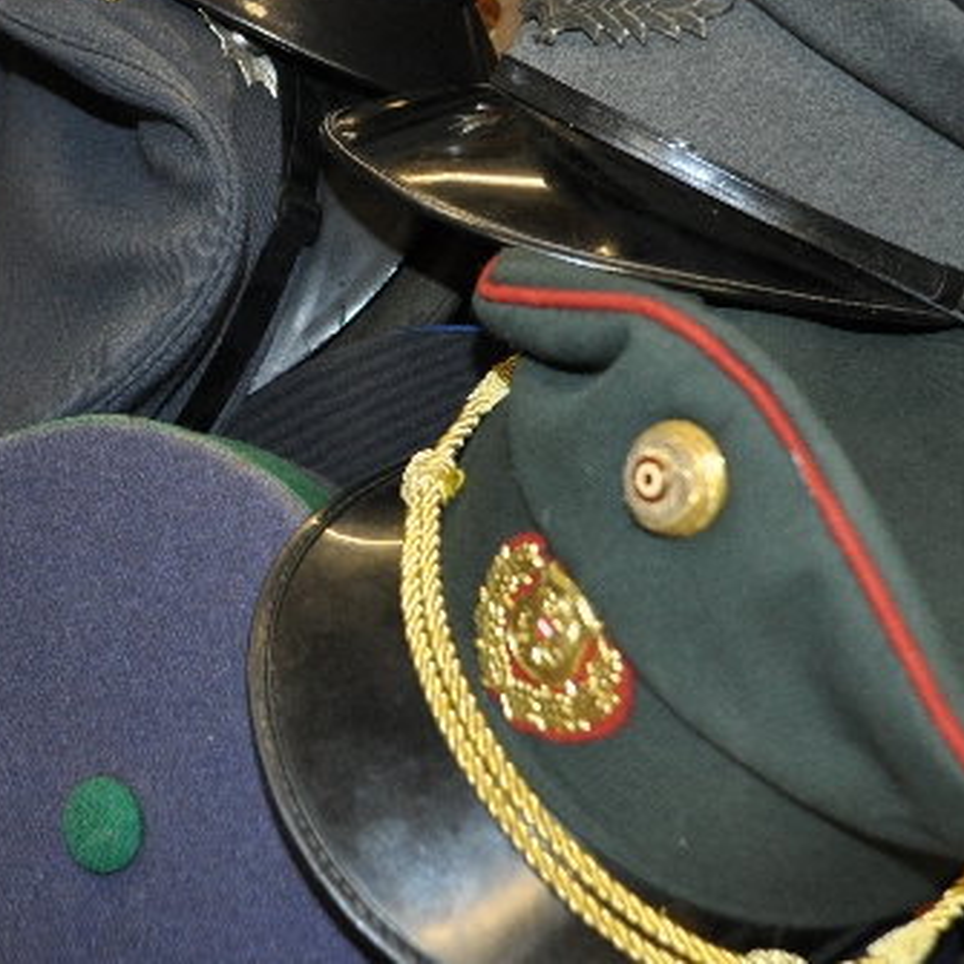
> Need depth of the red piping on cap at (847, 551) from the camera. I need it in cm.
Approx. 58.2 cm.
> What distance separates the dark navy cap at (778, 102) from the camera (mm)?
Approx. 691 mm.
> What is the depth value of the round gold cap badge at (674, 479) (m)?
Approx. 0.603 m.
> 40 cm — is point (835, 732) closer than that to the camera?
No.
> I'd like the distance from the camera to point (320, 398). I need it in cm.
Approx. 82.4 cm.
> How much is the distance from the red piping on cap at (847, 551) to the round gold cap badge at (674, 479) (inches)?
Approx. 1.9 in.
